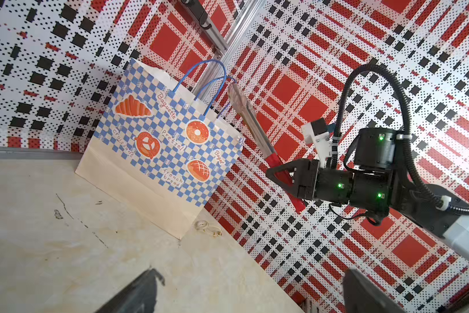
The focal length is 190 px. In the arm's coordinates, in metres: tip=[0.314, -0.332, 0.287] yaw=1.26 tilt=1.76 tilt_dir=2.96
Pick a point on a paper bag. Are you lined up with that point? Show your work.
Paper bag: pixel (161, 149)
Where the gripper would land if lowered vertically: below the picture
Offset right in the picture ≈ -0.157 m
Offset up in the picture ≈ 0.335 m
Picture right, in the arm's axes = (cos(yaw), sin(yaw)) = (cos(1.26), sin(1.26)) = (0.306, 0.952)
Picture up, in the arm's axes = (-sin(yaw), cos(yaw)) = (-0.952, 0.306)
Move = offset right · picture right + offset up · picture up = -0.157 · (0.306, 0.952) + 0.335 · (-0.952, 0.306) = (-0.367, -0.047) m
Goal = tip + move = (0.314, -0.332) + (-0.367, -0.047) = (-0.053, -0.379) m
Length of the move = √((-0.367)² + (-0.047)²) = 0.370 m
Lined up (within 0.02 m)? 0.370 ≥ 0.02, so no
